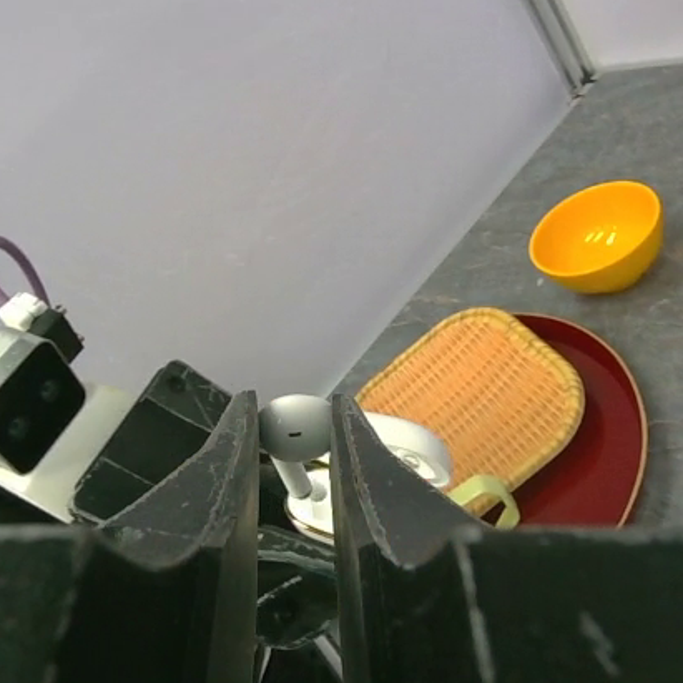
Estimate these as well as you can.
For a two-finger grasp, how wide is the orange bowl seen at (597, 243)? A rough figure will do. about 11 cm
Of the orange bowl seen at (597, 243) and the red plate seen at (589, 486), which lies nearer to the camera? the red plate
